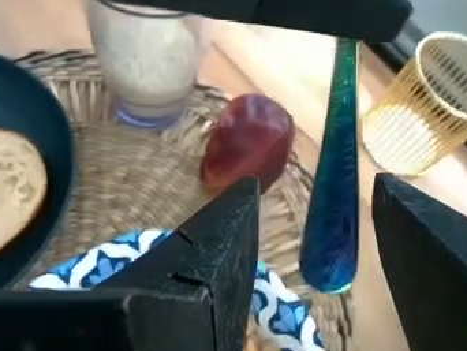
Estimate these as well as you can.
Is the strip of image to the left of the cup narrower than the strip to its right?
=> No
If the arm picks up objects in order from the left of the image to the right, which does it grab first, the reddish fruit at pixel (247, 138) or the cup?
=> The reddish fruit
If an object sitting exactly at the photo's centre swapped places with the plate at pixel (0, 96), which way would the plate at pixel (0, 96) move, right or left?
=> Right
In normalised coordinates running from -1 at the right edge to +1 at the left edge, is the plate at pixel (0, 96)'s horizontal coordinate negative or positive?
=> Positive
